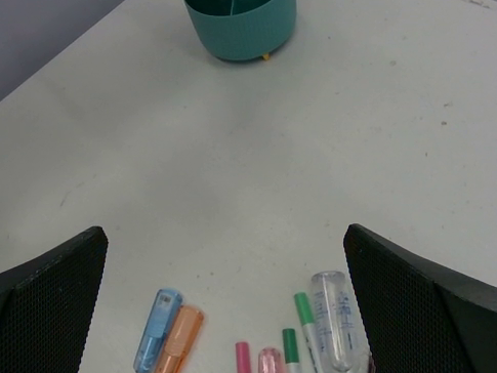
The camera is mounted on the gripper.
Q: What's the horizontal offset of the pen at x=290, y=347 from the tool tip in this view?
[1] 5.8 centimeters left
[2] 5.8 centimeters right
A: 2
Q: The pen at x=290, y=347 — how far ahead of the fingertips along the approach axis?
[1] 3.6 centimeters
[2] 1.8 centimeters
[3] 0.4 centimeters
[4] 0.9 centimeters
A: 1
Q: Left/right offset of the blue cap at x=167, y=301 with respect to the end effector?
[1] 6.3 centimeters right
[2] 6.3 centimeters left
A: 2
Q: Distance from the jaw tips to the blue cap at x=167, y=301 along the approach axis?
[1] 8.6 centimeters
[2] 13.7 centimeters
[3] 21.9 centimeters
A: 1
